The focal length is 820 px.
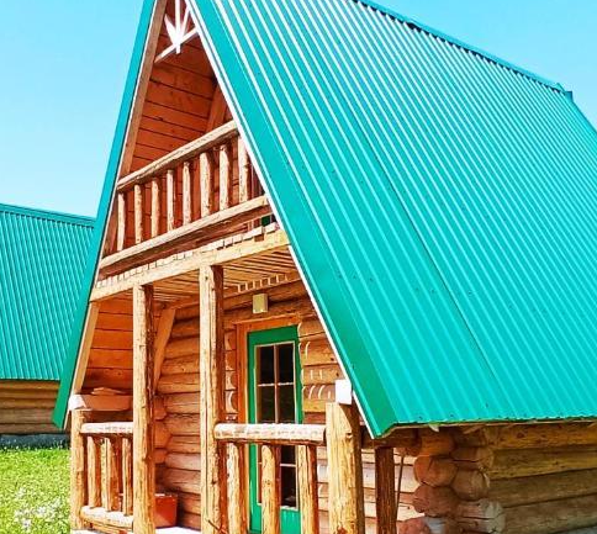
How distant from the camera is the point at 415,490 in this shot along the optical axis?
821 centimetres

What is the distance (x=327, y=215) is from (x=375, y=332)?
122cm

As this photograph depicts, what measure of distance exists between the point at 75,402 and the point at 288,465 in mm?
3051

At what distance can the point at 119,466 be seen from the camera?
10.5m

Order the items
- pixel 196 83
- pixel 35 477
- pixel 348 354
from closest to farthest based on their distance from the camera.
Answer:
pixel 348 354, pixel 196 83, pixel 35 477

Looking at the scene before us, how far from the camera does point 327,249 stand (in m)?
7.31

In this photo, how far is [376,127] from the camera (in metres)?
9.42

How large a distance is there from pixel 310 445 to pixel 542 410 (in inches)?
86.4

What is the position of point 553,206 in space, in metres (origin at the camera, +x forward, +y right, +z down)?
(11.35, 3.39, -0.83)

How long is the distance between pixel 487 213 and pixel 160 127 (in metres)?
4.23

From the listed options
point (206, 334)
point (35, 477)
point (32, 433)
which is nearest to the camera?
point (206, 334)

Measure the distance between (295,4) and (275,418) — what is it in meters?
5.23

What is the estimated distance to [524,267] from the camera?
9647 millimetres

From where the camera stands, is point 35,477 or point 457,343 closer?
point 457,343

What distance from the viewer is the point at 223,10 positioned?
875 cm

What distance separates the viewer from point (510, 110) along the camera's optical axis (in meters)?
13.1

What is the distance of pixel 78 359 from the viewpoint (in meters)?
11.1

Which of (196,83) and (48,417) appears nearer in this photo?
(196,83)

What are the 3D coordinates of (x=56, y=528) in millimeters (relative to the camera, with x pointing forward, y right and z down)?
(11320, -3366, 3610)

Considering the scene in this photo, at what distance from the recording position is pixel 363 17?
38.8ft

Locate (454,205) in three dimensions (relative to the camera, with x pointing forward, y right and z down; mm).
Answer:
(9476, 1752, -714)

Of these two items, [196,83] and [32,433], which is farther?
[32,433]

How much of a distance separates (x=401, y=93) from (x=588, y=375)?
414cm
